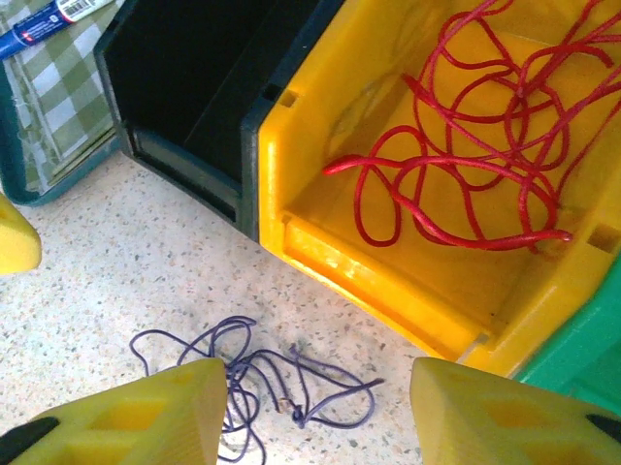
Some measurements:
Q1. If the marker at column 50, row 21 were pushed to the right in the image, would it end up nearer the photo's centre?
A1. Yes.

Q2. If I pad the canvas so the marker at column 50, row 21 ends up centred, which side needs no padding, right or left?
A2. Right.

